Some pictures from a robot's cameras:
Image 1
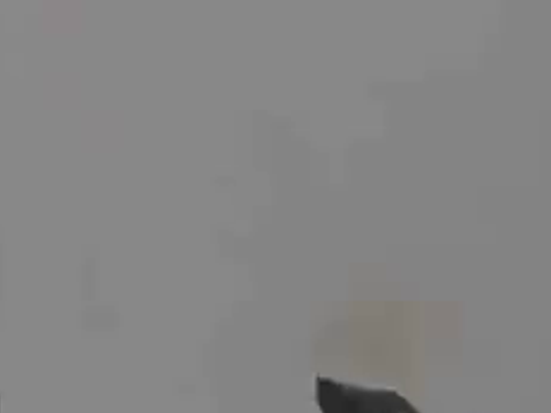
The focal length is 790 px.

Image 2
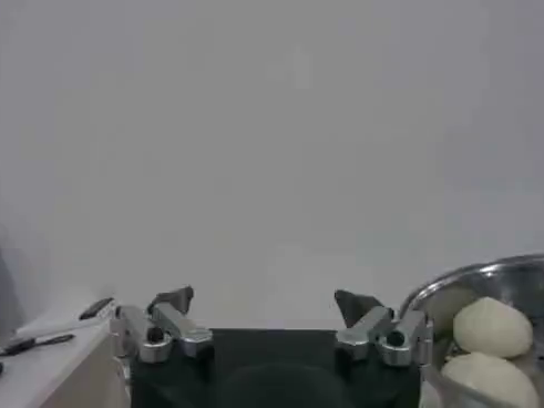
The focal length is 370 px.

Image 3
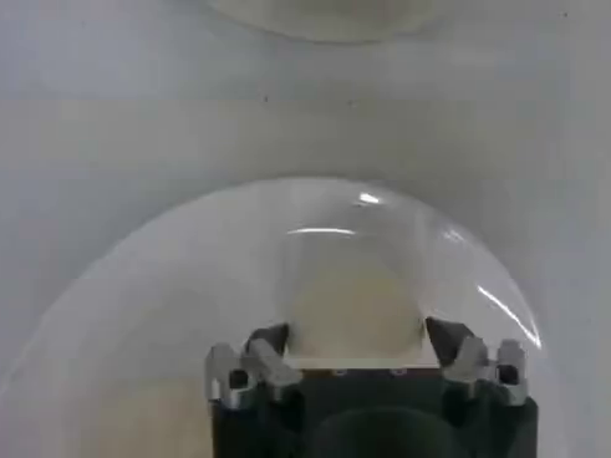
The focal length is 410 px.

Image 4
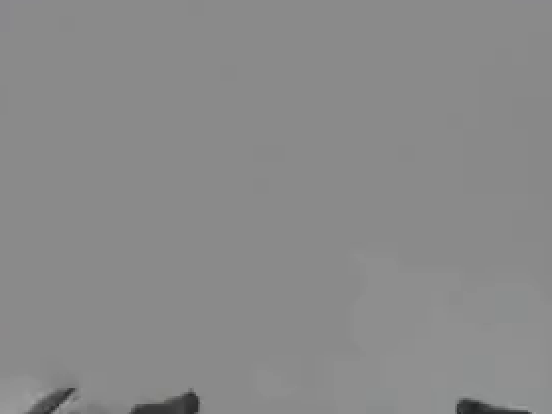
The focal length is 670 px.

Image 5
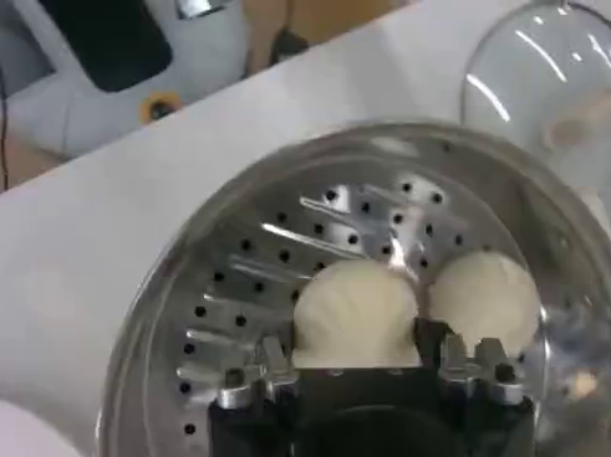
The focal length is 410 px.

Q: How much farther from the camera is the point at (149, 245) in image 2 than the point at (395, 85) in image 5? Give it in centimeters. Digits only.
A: 25.3
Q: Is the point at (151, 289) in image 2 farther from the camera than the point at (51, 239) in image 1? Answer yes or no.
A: yes
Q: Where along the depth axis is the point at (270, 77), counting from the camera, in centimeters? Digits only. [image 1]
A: 61.8
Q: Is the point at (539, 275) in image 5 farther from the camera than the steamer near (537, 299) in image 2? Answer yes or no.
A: no
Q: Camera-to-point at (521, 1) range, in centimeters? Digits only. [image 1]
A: 64.4
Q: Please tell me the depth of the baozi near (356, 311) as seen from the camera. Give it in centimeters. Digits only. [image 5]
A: 19.9
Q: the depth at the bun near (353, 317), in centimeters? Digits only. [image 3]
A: 23.3
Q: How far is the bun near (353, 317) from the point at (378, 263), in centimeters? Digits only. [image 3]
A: 3.5
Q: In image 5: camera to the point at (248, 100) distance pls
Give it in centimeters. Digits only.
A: 42.0
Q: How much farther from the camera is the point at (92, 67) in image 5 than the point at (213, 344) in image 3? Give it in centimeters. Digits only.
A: 63.1
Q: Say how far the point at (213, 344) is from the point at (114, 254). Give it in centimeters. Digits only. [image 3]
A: 6.8
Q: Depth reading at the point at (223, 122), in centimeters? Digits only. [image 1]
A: 61.2
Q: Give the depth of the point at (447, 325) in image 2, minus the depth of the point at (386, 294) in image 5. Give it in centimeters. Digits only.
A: 24.8
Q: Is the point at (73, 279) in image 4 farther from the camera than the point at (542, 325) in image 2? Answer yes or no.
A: yes
